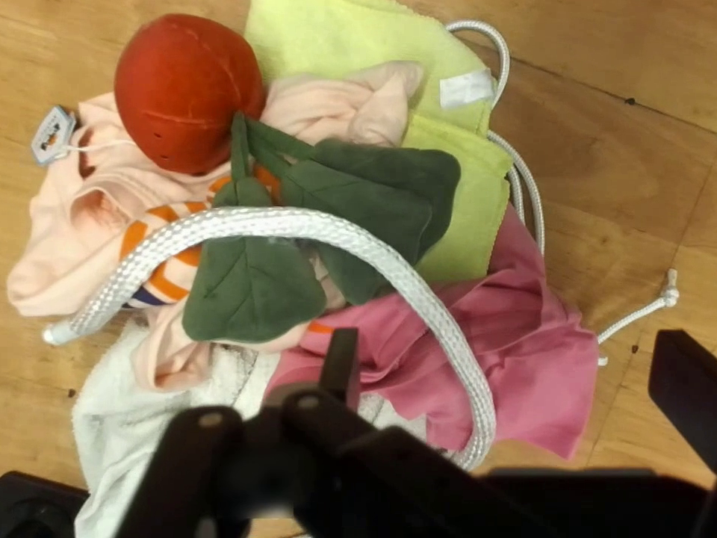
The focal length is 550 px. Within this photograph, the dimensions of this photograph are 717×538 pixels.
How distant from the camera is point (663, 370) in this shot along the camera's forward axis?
0.475ft

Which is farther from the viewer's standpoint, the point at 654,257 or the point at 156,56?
the point at 654,257

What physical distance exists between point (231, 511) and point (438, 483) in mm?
48

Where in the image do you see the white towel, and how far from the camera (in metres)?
(119, 418), 0.374 metres

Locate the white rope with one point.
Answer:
[343,237]

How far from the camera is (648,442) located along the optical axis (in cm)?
38.4

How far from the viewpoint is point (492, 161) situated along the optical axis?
1.039 ft

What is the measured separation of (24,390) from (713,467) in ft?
1.38

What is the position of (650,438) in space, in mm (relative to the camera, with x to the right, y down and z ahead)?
(214, 124, 384)

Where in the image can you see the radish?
(185, 93)

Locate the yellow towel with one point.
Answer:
(357, 37)

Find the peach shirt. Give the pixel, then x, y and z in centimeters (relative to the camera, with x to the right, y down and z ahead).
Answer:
[69, 250], at (-15.5, -1.0, 31.0)

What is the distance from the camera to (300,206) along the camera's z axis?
276 mm

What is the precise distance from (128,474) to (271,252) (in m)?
0.21

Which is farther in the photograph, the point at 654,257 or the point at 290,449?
the point at 654,257

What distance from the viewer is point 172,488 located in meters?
0.09

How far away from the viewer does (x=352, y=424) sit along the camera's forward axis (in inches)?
4.20

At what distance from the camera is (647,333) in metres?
0.37

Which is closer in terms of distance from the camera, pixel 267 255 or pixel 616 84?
pixel 267 255

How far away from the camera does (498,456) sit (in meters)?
0.39

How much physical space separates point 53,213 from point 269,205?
0.14 meters

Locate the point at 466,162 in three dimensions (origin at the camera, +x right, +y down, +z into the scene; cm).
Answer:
(6.2, -6.1, 31.2)
